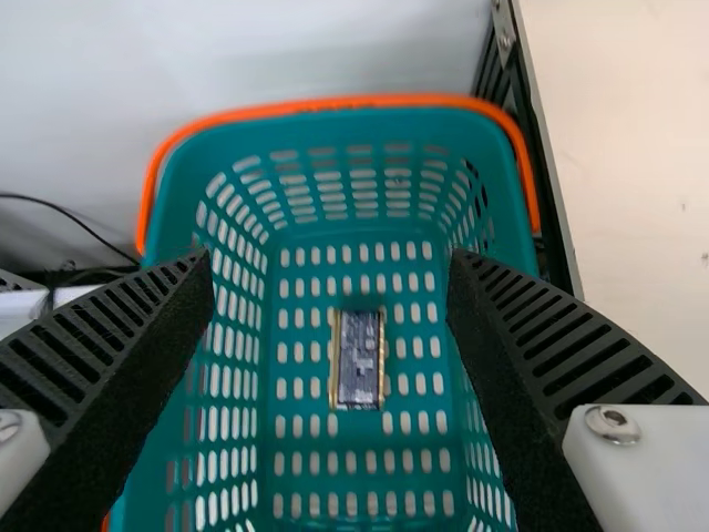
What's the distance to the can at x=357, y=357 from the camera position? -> 40.9 cm.
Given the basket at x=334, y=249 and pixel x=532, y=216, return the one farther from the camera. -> The basket at x=334, y=249.
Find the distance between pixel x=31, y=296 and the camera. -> 54.9 cm.
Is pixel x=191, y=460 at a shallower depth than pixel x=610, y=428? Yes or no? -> No.
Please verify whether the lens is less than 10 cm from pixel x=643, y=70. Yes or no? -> No.
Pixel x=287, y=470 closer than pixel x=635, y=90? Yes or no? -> No.
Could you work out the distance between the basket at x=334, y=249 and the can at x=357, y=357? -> 14.5 cm.
